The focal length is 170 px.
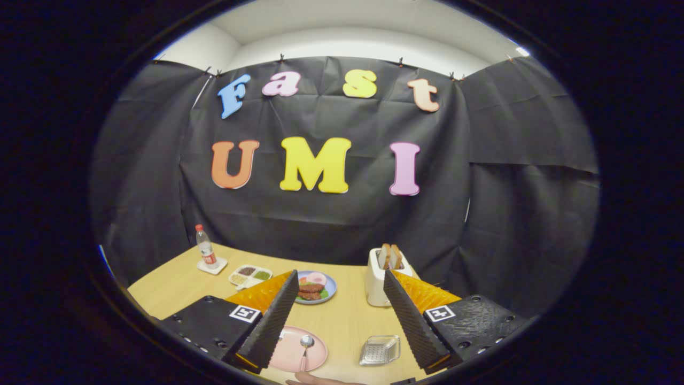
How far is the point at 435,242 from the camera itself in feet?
2.828

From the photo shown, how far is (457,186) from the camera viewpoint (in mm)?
819

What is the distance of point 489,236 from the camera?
616mm

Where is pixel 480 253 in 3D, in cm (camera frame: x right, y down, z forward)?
(70.7, 34.4, 64.9)

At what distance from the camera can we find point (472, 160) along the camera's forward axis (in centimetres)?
77.3

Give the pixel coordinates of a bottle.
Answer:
[205,251]

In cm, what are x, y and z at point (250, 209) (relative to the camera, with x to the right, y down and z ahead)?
(-50.0, 8.0, 79.3)

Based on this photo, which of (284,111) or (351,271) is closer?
(351,271)

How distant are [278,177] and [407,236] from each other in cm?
75.6

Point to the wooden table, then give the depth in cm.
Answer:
(342, 321), 38.1 cm

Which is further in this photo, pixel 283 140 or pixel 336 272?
pixel 283 140

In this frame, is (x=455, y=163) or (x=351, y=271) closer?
(x=351, y=271)

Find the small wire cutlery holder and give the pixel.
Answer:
(380,350)

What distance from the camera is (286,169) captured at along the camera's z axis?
31.46 inches

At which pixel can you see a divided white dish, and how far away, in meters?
(249, 275), 0.518 meters

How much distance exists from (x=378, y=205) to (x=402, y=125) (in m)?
0.506

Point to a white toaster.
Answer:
[380,278]

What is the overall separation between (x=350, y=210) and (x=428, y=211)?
0.426 metres

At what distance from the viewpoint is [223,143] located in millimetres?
749

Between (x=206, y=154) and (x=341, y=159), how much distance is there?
826 mm

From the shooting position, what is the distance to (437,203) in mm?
849

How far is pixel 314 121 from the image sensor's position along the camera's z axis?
787 millimetres

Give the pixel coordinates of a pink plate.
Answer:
[293, 357]
